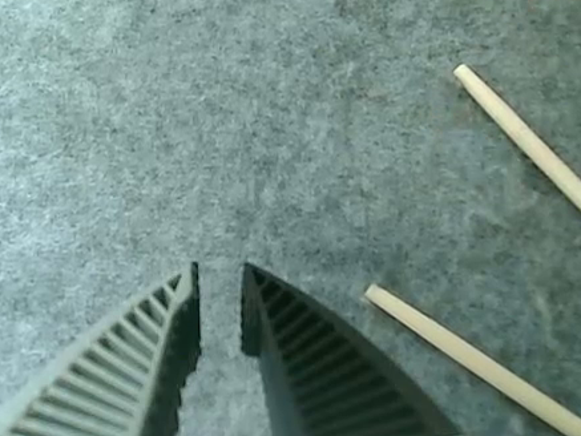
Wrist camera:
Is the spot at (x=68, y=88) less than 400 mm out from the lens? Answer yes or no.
yes
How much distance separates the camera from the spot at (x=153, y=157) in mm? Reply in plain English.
Approximately 189 mm.
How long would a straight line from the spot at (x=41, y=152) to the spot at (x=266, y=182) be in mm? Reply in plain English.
Approximately 75 mm.
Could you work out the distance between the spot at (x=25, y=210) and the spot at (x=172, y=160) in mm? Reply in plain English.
Looks like 50 mm.
